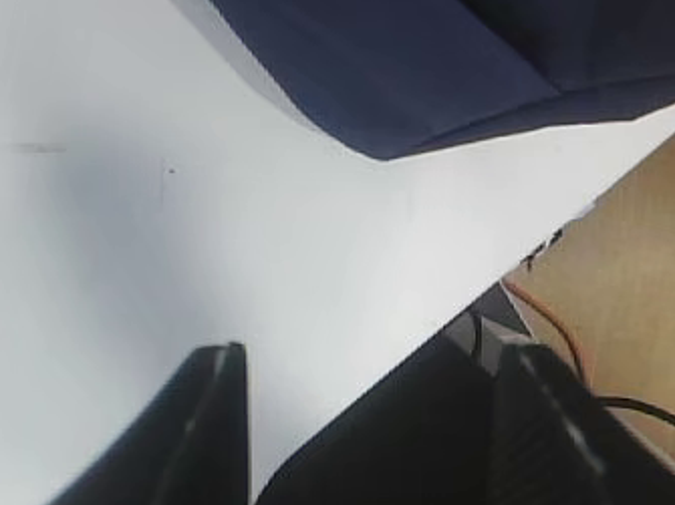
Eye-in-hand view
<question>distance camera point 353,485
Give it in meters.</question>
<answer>0.775m</answer>
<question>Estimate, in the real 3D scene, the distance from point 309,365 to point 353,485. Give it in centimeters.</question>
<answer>44.3cm</answer>
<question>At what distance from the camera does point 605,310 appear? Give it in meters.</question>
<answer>1.402m</answer>
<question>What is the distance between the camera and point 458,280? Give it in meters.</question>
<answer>0.373m</answer>
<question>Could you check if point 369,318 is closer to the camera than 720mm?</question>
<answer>yes</answer>
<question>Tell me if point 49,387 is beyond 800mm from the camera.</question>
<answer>no</answer>
